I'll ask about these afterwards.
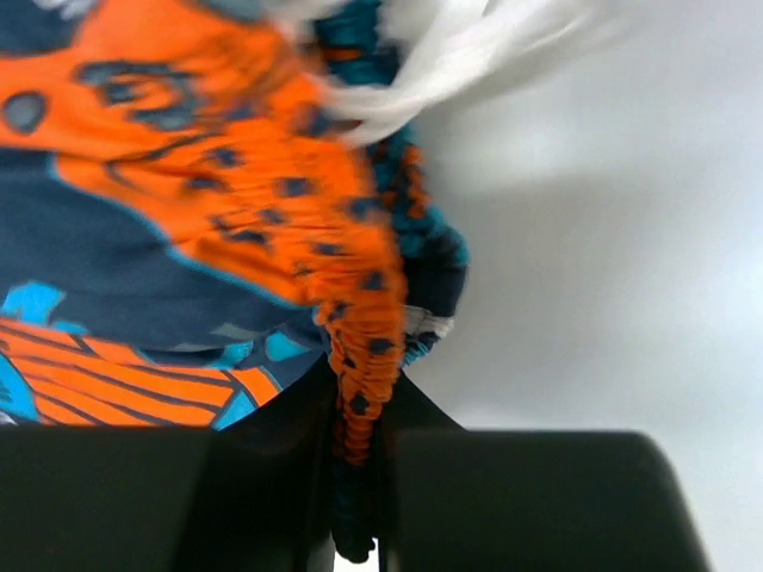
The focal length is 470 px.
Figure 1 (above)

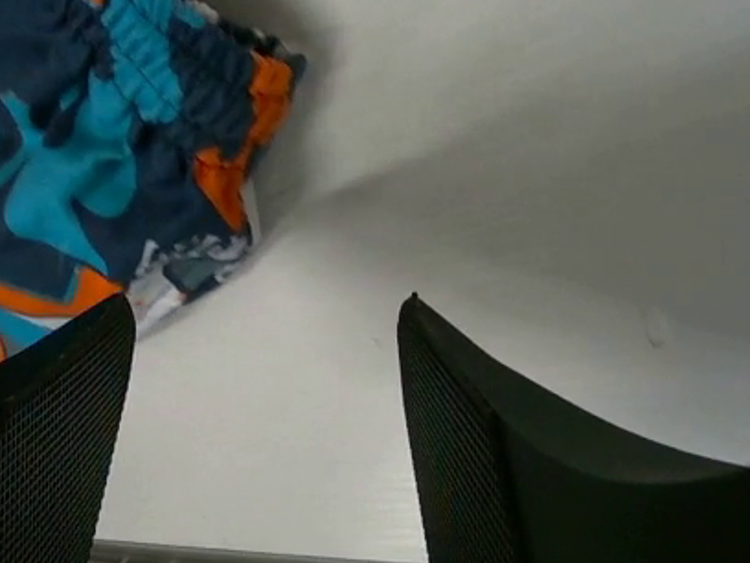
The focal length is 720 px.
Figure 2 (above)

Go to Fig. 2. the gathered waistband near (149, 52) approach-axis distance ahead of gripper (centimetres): 3.0
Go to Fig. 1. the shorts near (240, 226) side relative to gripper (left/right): left
